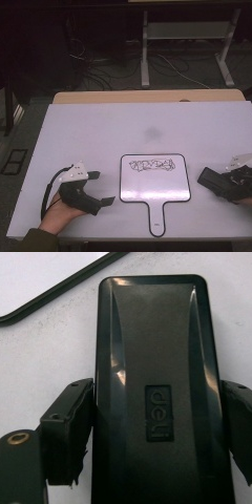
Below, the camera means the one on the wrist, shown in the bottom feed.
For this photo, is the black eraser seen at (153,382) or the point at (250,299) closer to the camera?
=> the black eraser seen at (153,382)
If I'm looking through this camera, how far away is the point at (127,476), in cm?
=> about 7.4 centimetres
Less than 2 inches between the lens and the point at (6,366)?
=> no
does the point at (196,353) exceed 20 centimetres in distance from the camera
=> no
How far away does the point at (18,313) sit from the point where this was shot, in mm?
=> about 127 millimetres
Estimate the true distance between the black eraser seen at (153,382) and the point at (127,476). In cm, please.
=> about 3.2 centimetres
